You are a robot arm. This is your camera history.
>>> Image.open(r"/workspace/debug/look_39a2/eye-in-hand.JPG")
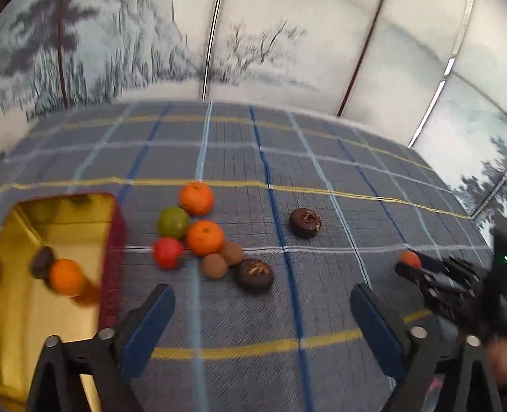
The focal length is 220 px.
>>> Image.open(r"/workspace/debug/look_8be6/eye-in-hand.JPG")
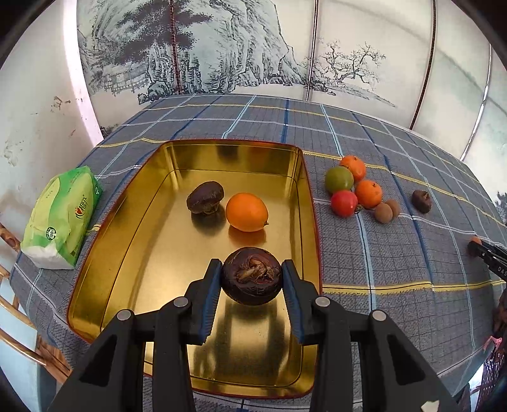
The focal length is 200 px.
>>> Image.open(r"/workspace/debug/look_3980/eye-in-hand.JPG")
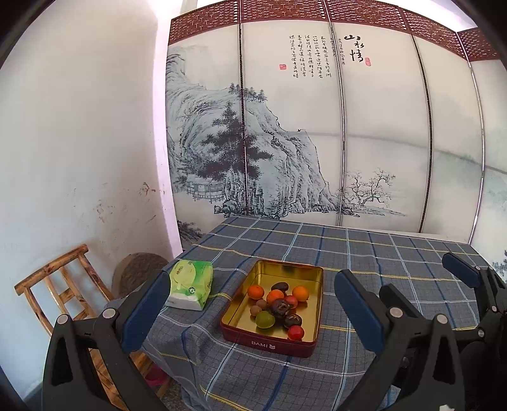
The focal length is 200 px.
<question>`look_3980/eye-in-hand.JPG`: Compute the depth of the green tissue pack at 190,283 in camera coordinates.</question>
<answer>16.0 inches</answer>
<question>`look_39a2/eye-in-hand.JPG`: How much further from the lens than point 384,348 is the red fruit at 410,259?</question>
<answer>6.1 inches</answer>
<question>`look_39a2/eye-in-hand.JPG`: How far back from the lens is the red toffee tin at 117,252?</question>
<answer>7.4 inches</answer>
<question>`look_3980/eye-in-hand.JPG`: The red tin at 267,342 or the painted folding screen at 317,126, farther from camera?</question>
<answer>the painted folding screen</answer>
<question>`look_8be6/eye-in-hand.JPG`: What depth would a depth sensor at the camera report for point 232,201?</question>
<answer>7.1 inches</answer>
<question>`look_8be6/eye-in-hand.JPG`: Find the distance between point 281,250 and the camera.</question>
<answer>7.3 inches</answer>
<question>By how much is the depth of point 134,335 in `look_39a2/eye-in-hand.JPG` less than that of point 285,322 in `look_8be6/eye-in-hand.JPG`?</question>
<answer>2.9 inches</answer>
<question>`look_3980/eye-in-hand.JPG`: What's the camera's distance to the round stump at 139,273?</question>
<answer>35.2 inches</answer>
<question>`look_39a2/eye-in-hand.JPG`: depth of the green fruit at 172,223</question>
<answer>8.6 inches</answer>
